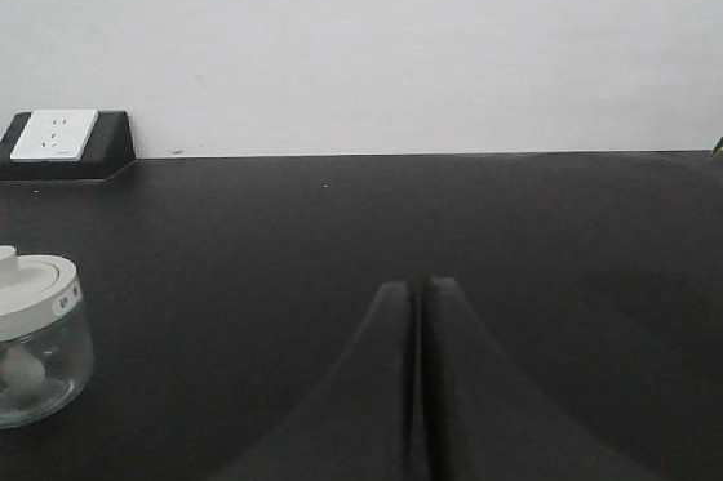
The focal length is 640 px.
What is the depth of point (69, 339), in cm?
38.5
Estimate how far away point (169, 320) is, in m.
0.49
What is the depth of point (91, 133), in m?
0.83
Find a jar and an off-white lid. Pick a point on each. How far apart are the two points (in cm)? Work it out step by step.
Jar: at (47, 356), depth ≈ 37.3 cm
Off-white lid: at (39, 284), depth ≈ 38.1 cm
Difference in the image plane ≈ 4.2 cm
Depth difference = 38.1 - 37.3 = 0.8 cm
Distance = √(difference in the image plane² + depth difference²) = √(4.2² + 0.8²) = 4.3 cm
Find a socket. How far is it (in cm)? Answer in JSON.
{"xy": [56, 136], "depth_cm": 82.2}
